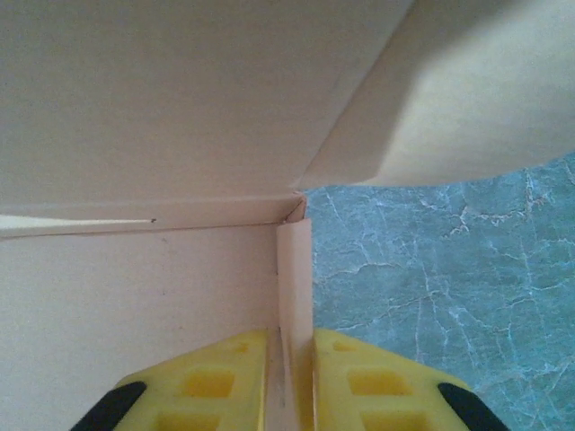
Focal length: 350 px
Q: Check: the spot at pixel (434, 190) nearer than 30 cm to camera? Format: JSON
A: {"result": true}
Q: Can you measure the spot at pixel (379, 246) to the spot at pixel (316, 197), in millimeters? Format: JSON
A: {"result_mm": 30}
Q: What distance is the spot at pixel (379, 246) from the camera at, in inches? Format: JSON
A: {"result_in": 5}
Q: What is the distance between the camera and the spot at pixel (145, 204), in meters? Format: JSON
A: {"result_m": 0.09}
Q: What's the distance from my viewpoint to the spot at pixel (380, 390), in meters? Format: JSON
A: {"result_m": 0.07}
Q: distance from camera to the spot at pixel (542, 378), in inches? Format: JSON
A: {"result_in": 6}
